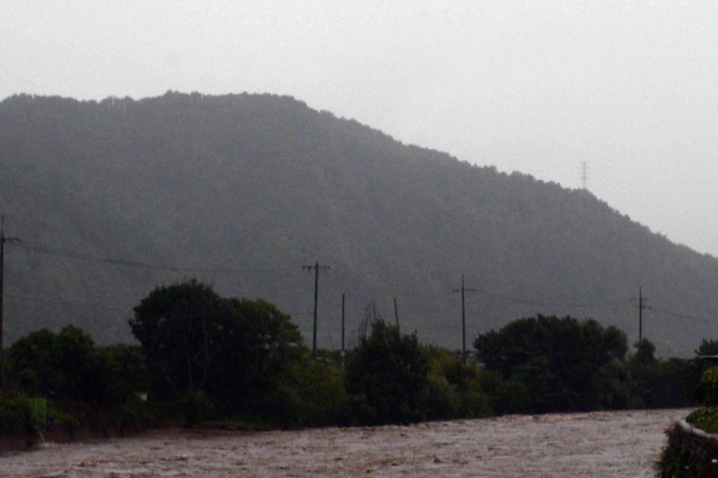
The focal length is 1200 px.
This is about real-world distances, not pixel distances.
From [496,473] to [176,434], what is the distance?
26498mm

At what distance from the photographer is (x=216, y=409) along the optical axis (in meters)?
59.2

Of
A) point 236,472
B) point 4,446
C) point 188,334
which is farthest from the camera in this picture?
point 188,334

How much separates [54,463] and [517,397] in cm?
4043

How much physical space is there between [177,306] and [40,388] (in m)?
9.38

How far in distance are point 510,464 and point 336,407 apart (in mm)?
28324

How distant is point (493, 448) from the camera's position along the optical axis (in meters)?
42.9

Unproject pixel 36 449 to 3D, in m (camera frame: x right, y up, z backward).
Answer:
(-12.37, -8.08, -46.60)

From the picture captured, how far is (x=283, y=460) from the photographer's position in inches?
1589

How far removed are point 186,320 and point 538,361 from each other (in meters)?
25.8

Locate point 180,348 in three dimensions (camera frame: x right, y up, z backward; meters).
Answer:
(-8.85, -5.49, -60.24)

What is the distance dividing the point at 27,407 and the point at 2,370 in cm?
426

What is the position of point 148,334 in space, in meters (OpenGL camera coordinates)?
(-10.57, -4.85, -61.11)

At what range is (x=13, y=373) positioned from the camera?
52958 millimetres

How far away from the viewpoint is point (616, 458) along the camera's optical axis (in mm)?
36420

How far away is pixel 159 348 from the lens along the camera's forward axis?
2387 inches

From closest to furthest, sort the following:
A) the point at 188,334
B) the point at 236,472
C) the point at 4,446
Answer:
1. the point at 236,472
2. the point at 4,446
3. the point at 188,334

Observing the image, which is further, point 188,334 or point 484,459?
point 188,334

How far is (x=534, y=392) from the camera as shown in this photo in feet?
249

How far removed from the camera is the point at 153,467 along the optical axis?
1494 inches

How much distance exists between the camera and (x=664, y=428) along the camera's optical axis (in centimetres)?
5209

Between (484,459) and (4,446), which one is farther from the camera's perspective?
(4,446)
